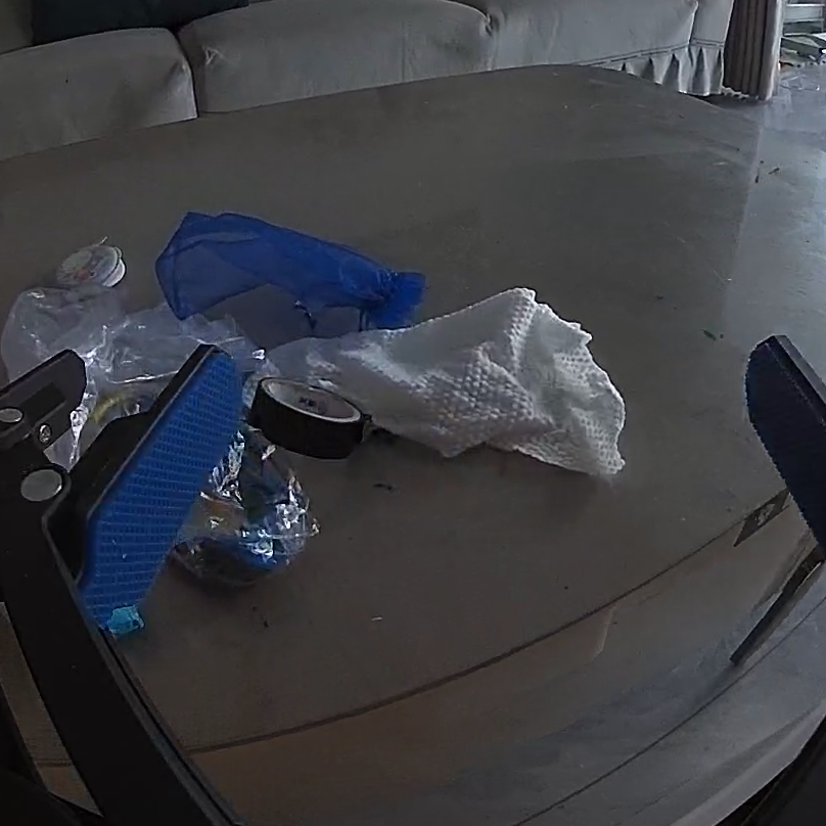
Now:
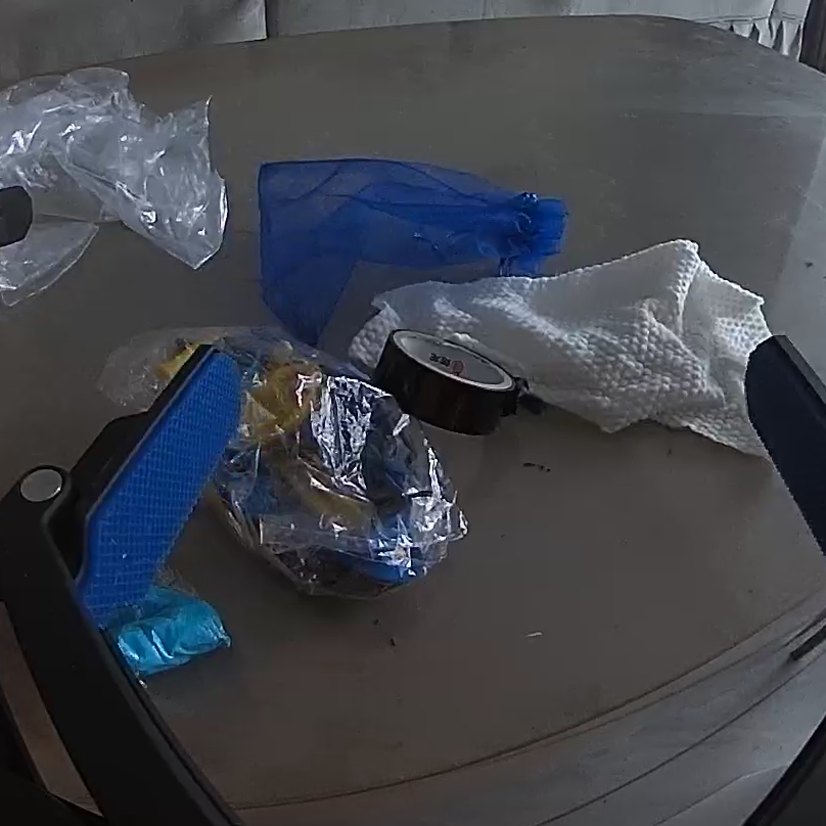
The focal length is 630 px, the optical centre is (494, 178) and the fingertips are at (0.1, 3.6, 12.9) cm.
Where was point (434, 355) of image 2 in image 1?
[301, 397]
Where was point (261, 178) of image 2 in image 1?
[173, 257]
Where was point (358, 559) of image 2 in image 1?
[230, 547]
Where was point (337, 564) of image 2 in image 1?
[216, 552]
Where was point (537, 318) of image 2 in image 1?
[388, 364]
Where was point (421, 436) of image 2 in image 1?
[286, 460]
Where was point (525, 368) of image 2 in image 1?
[374, 405]
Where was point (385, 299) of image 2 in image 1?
[268, 354]
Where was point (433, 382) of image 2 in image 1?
[294, 419]
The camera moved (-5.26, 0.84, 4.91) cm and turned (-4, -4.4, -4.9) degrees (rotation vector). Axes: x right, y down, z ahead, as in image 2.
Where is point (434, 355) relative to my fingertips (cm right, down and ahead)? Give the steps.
Match in image 1: (301, 397)
Lens distortion: too large to triangulate
Estimated depth ≈ 21.8 cm
Right of the camera ≈ -2.1 cm
Down from the camera ≈ 6.3 cm
Offset = (right, down, depth) - fingertips = (-2.1, 6.3, 21.8) - (0.1, 3.6, 12.9) = (-2.2, 2.7, 8.9) cm
Between the fingers? no
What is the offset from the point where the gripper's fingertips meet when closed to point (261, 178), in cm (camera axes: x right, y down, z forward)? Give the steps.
Match in image 1: (173, 257)
Lens distortion: too large to triangulate
Estimated depth ≈ 32.6 cm
Right of the camera ≈ -12.7 cm
Down from the camera ≈ 0.0 cm
Offset = (right, down, depth) - fingertips = (-12.7, 0.0, 32.6) - (0.1, 3.6, 12.9) = (-12.8, -3.6, 19.7) cm
Between the fingers? no
